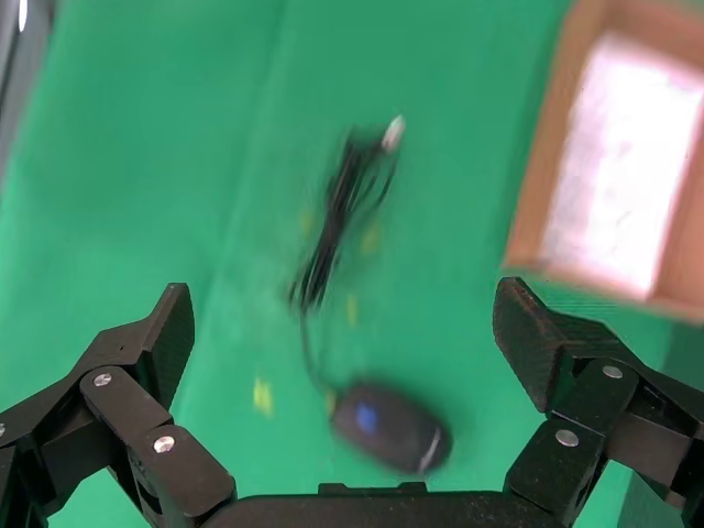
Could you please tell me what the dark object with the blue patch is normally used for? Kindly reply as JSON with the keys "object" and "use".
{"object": "computer mouse", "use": "moving the pointer and clicking on a computer"}
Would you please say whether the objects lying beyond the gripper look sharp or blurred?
They look blurred.
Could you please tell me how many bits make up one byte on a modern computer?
Eight bits
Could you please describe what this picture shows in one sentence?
A black gripper is open above a green surface, with a dark computer mouse and its bundled cable in the middle and part of an open brown box on the right.
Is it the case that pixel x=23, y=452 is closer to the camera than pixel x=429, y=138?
yes
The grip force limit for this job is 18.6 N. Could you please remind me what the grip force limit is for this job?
18.6 N
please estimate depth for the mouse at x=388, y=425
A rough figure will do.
0.39 m
